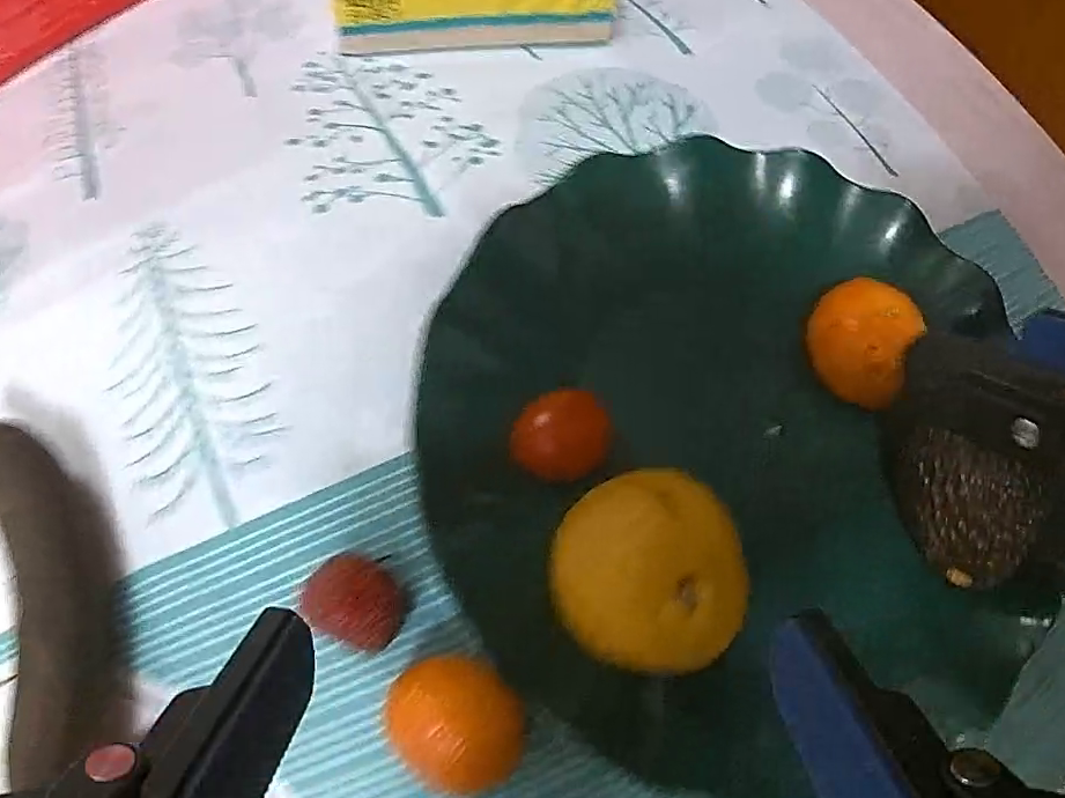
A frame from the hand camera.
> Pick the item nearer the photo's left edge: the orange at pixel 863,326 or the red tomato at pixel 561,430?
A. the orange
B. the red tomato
B
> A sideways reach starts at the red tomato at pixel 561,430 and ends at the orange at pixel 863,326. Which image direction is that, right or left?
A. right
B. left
A
